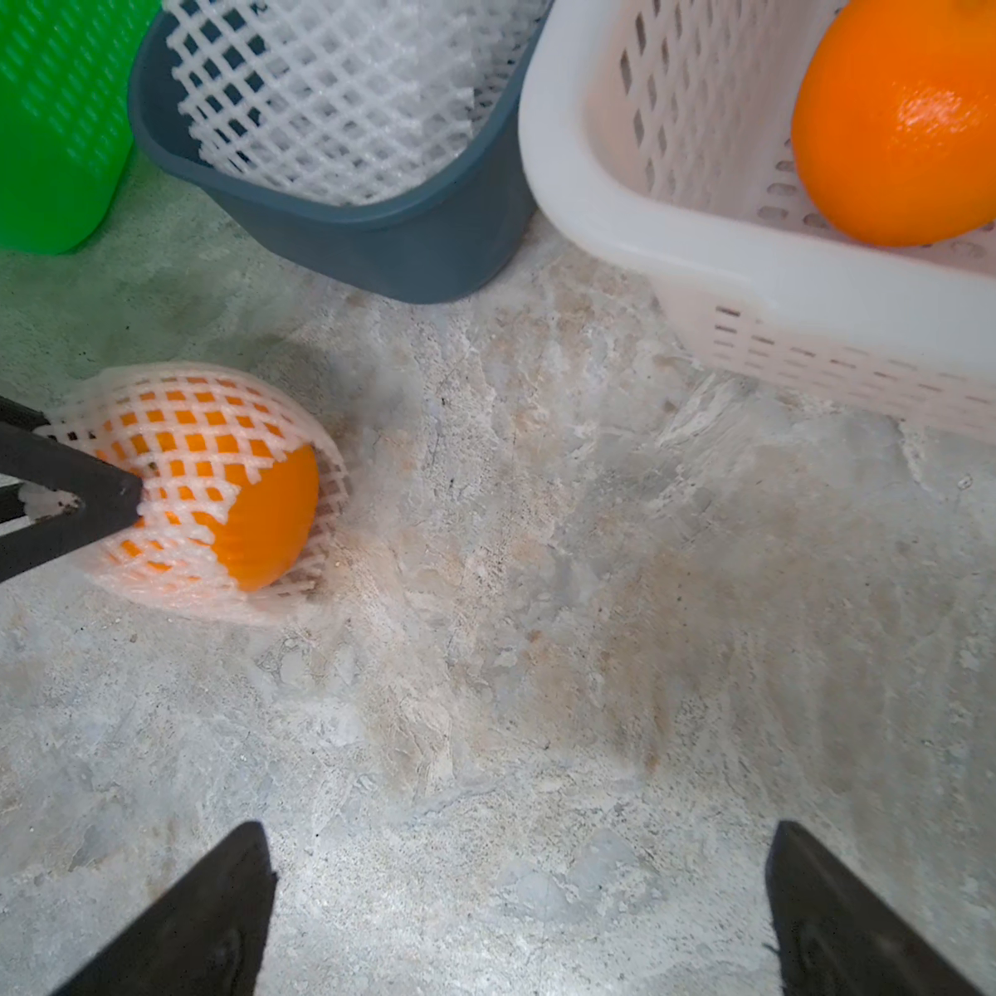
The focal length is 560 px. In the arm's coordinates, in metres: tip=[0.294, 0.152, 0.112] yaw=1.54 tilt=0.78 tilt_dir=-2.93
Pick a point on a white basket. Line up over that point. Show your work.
White basket: pixel (992, 337)
Going straight down, the gripper lands at: (583, 775)
Error right in the image ≈ 0.083 m
Error up in the image ≈ 0.077 m
Image right, in the arm's axes = (cos(yaw), sin(yaw)) = (cos(1.54), sin(1.54)) = (0.031, 1.000)
Image up, in the arm's axes = (-sin(yaw), cos(yaw)) = (-1.000, 0.031)
Move = error right × image right + error up × image up = 0.083 × (0.031, 1.000) + 0.077 × (-1.000, 0.031) = (-0.074, 0.085) m
New position = tip + move = (0.294, 0.152) + (-0.074, 0.085) = (0.220, 0.237) m
Length of the move = √((-0.074)² + 0.085²) = 0.113 m
Lined up before moving (within 0.02 m)? 0.113 ≥ 0.02, so no
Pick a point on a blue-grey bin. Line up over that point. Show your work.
Blue-grey bin: pixel (422, 246)
Going straight down, the gripper lands at: (583, 775)
Error right in the image ≈ -0.046 m
Error up in the image ≈ 0.167 m
Image right, in the arm's axes = (cos(yaw), sin(yaw)) = (cos(1.54), sin(1.54)) = (0.031, 1.000)
Image up, in the arm's axes = (-sin(yaw), cos(yaw)) = (-1.000, 0.031)
Move = error right × image right + error up × image up = -0.046 × (0.031, 1.000) + 0.167 × (-1.000, 0.031) = (-0.168, -0.041) m
New position = tip + move = (0.294, 0.152) + (-0.168, -0.041) = (0.126, 0.111) m
Length of the move = √((-0.168)² + (-0.041)²) = 0.173 m
Lined up before moving (within 0.02 m)? 0.173 ≥ 0.02, so no
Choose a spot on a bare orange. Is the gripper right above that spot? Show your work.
Bare orange: pixel (953, 95)
Going straight down, the gripper lands at: (583, 775)
Error right in the image ≈ 0.109 m
Error up in the image ≈ 0.164 m
Image right, in the arm's axes = (cos(yaw), sin(yaw)) = (cos(1.54), sin(1.54)) = (0.031, 1.000)
Image up, in the arm's axes = (-sin(yaw), cos(yaw)) = (-1.000, 0.031)
Move = error right × image right + error up × image up = 0.109 × (0.031, 1.000) + 0.164 × (-1.000, 0.031) = (-0.161, 0.114) m
New position = tip + move = (0.294, 0.152) + (-0.161, 0.114) = (0.133, 0.266) m
Length of the move = √((-0.161)² + 0.114²) = 0.197 m
Lined up (within 0.02 m)? 0.197 ≥ 0.02, so no
